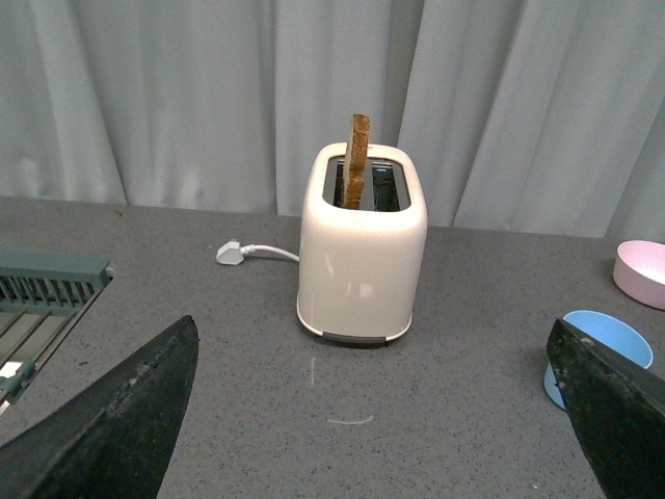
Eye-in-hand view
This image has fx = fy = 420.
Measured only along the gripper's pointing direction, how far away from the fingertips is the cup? approx. 24.5 centimeters
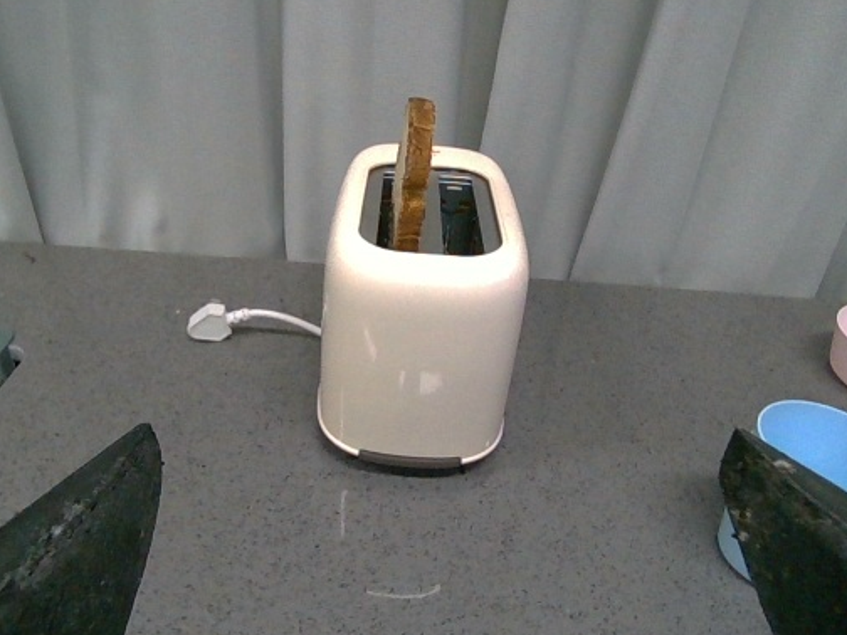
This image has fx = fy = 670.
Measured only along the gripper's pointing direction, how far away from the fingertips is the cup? approx. 24.4 centimeters
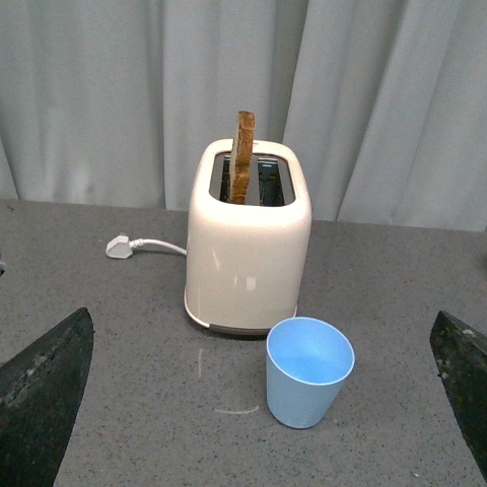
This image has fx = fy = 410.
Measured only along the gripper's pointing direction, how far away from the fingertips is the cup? approx. 22.2 centimeters
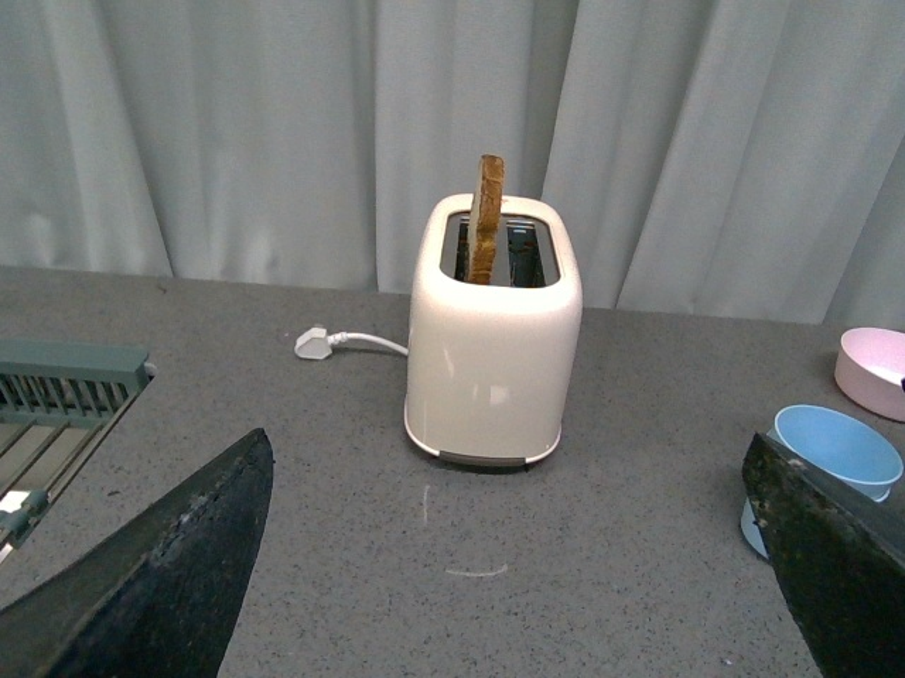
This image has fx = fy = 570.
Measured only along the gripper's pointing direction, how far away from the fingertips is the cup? approx. 24.7 centimeters
